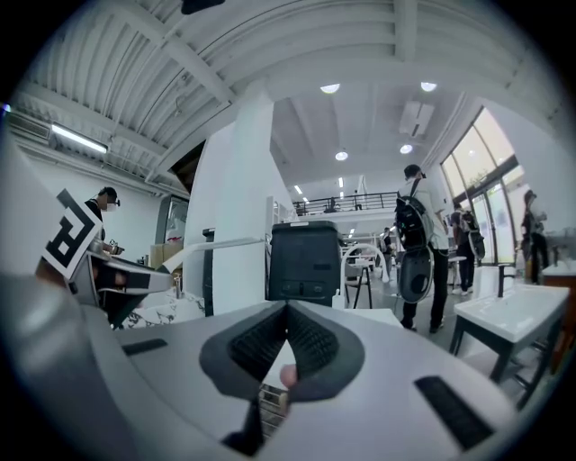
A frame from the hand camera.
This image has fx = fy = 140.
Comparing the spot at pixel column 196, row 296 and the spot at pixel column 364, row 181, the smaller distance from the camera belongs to the spot at pixel column 196, row 296.
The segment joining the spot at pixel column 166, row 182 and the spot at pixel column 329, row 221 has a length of 3.2 m.
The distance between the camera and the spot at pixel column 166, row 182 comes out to 2.1 m.
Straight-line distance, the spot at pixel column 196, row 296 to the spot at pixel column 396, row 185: 7.0 m.
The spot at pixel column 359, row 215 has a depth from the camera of 5.2 m.
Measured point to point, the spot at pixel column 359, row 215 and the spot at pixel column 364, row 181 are 1.6 m apart.
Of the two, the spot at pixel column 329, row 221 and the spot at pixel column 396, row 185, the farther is the spot at pixel column 396, row 185.
